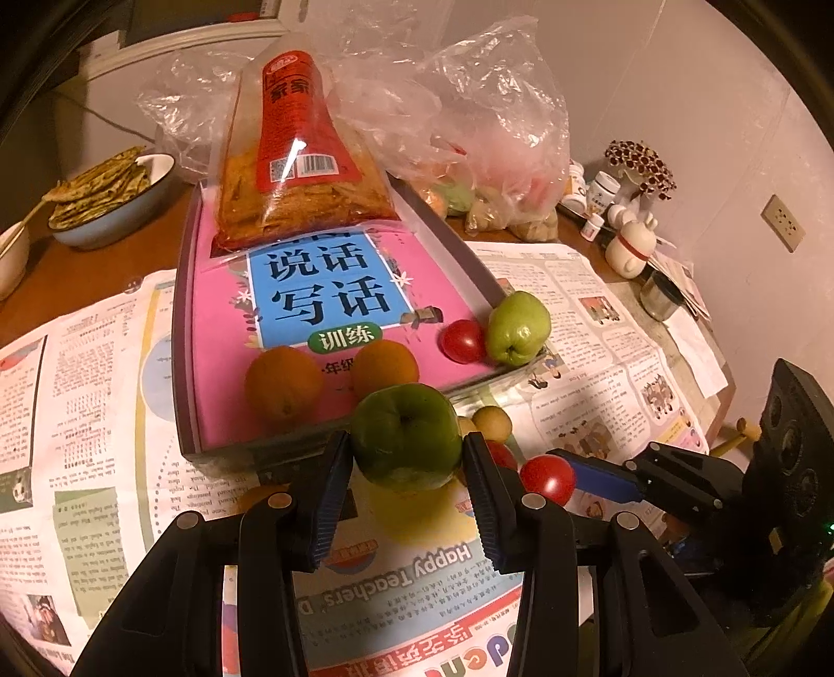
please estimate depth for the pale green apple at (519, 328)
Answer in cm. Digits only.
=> 18.1
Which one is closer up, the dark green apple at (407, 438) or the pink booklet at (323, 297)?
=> dark green apple
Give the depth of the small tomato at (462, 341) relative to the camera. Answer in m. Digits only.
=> 0.207
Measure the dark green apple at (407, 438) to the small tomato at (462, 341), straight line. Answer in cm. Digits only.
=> 11.7
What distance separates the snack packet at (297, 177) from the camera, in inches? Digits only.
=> 9.0
